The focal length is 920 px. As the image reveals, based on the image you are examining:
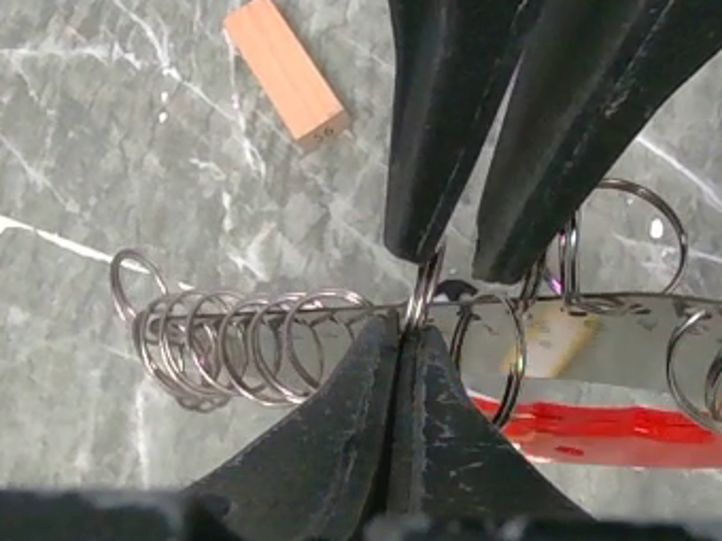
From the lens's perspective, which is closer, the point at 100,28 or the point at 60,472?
the point at 60,472

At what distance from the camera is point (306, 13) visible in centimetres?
42.5

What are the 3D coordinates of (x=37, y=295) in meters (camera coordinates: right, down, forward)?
(-0.142, 0.011, 0.420)

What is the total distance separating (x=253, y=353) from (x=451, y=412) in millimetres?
81

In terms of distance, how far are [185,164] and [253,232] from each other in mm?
49

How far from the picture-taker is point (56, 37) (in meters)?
0.462

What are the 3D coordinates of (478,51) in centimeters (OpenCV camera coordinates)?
(1.3, -2.5, 10.2)

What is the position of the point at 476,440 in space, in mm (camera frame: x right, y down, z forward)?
(12, 18, 95)

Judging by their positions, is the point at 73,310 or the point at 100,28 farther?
the point at 100,28

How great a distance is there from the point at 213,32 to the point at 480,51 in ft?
1.164

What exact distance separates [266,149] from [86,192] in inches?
3.44

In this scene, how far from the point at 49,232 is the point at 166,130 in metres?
0.070

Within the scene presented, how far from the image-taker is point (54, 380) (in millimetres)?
405

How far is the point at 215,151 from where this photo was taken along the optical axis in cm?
41.6

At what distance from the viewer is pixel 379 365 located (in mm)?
122

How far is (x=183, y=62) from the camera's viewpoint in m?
0.436

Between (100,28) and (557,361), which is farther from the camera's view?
(100,28)

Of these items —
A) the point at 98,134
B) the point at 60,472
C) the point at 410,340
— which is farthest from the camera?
the point at 98,134

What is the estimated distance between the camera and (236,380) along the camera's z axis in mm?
187

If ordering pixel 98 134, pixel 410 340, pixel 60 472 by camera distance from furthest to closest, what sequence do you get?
pixel 98 134
pixel 60 472
pixel 410 340

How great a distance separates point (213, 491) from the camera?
0.274 feet

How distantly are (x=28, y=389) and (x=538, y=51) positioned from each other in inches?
13.48

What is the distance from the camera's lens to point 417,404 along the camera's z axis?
0.350 ft
